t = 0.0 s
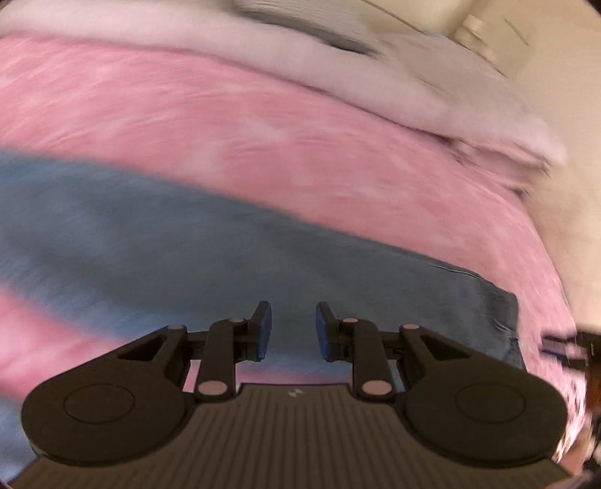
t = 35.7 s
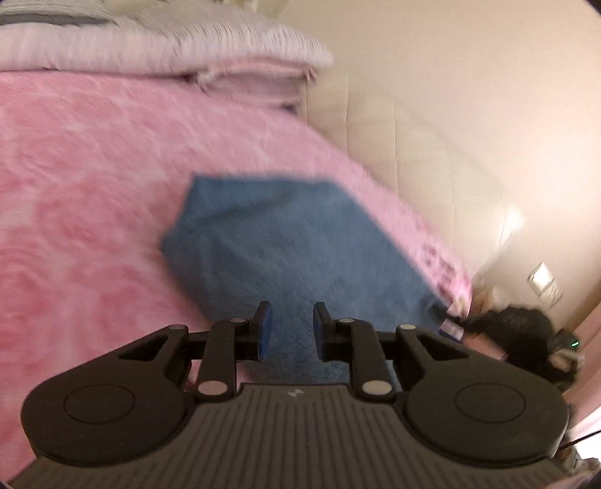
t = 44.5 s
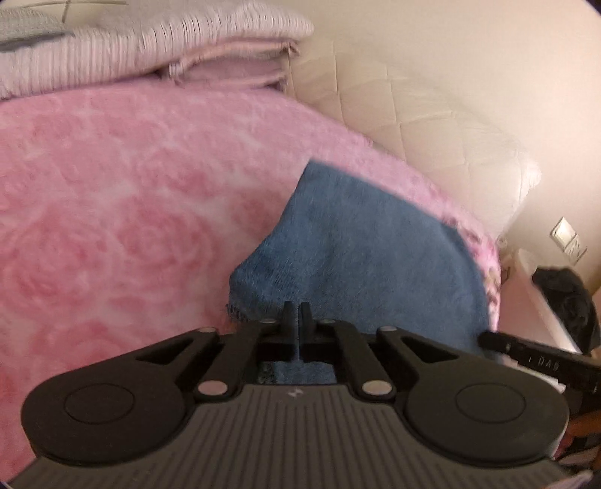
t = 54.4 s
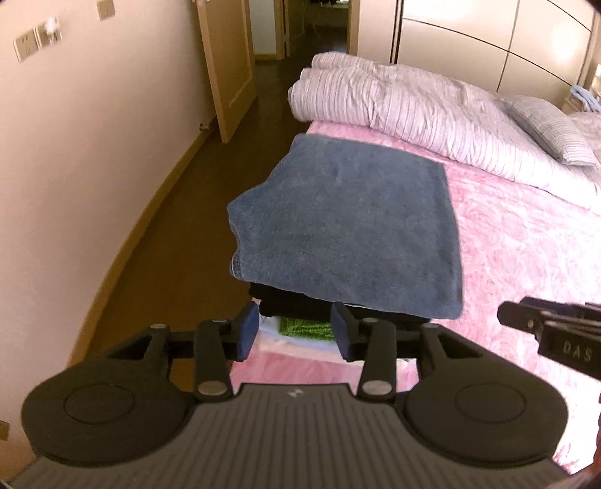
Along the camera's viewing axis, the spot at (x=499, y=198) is 665 millimeters out.
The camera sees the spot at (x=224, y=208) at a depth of 1343 millimeters.
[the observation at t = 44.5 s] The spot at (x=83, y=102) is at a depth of 377 millimeters.
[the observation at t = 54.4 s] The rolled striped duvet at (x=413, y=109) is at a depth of 689 millimeters.
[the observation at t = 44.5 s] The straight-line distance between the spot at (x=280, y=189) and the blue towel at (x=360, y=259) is 209 millimeters.
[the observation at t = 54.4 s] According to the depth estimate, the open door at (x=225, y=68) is 1365 millimeters from the camera.
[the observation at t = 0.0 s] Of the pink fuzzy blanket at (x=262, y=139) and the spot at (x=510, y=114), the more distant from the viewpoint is the spot at (x=510, y=114).
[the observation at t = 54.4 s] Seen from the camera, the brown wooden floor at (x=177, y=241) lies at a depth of 1237 millimeters.
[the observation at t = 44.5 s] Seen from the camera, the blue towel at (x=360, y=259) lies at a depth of 236 millimeters.
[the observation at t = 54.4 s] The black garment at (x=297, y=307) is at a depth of 315 millimeters.
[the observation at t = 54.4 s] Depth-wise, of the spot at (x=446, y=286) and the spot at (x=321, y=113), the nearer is the spot at (x=446, y=286).
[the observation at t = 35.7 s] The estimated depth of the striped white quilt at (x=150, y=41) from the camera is 472 millimeters.
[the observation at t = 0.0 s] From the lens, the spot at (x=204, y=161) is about 353 millimeters away.
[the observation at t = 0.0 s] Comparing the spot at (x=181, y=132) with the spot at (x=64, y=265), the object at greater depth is the spot at (x=181, y=132).
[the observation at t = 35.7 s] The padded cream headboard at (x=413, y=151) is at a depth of 800 millimeters.
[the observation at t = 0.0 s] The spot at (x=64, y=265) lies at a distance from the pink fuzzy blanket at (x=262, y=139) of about 330 millimeters.
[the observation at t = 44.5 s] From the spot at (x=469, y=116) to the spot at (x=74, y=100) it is 996 millimeters.
